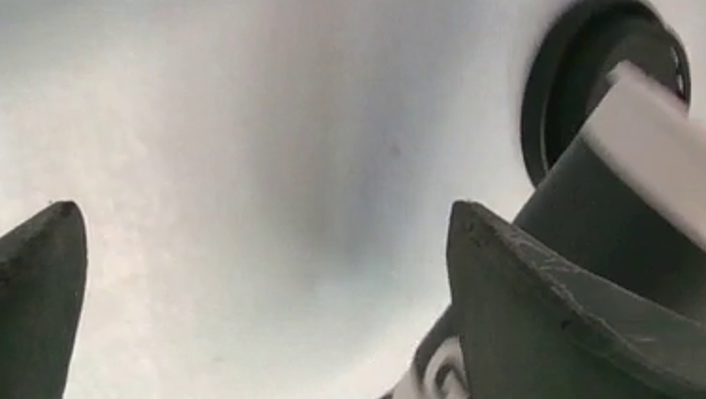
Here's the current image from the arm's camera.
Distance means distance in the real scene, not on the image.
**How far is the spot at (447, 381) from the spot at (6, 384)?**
approximately 5.4 inches

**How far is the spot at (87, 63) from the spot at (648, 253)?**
approximately 5.5 inches

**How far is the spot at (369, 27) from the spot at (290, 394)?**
approximately 4.8 inches

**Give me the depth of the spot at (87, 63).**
approximately 7.8 inches

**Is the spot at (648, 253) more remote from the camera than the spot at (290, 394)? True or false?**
false

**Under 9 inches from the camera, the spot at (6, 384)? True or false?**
true

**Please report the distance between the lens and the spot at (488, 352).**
approximately 5.0 inches

